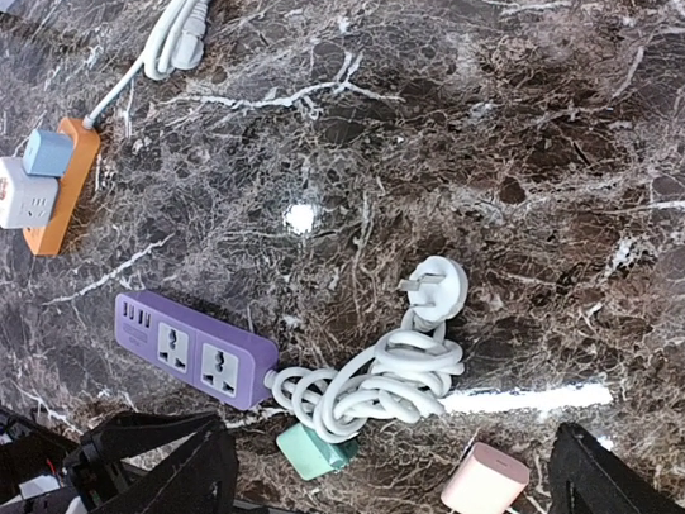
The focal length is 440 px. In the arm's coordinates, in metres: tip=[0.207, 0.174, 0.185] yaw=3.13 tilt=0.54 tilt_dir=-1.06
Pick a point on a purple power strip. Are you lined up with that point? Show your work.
Purple power strip: pixel (220, 358)
Where the gripper would land: (476, 318)
Error right in the image ≈ -0.177 m
Error up in the image ≈ -0.038 m
Image right, in the arm's axes = (cos(yaw), sin(yaw)) = (cos(3.13), sin(3.13)) = (-1.000, 0.012)
Image up, in the arm's axes = (-sin(yaw), cos(yaw)) = (-0.012, -1.000)
Move = error right × image right + error up × image up = -0.177 × (-1.000, 0.012) + (-0.038) × (-0.012, -1.000) = (0.177, 0.036) m
Target = tip + move = (0.207, 0.174) + (0.177, 0.036) = (0.384, 0.210) m
Distance to move = √(0.177² + 0.036²) = 0.181 m
Lined up (within 0.02 m)? 0.181 ≥ 0.02, so no
